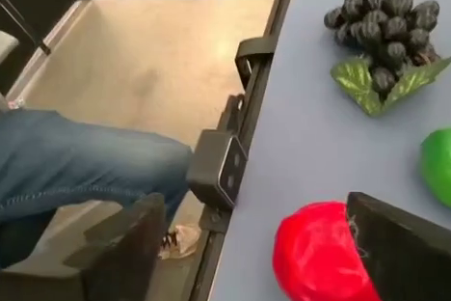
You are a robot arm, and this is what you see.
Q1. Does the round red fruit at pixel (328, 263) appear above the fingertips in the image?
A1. No.

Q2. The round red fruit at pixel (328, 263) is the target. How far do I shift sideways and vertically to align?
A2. Move 0.042 meters to the right and 0.053 meters down.

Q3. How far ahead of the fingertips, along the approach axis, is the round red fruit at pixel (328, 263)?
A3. That'd be 0.031 meters.

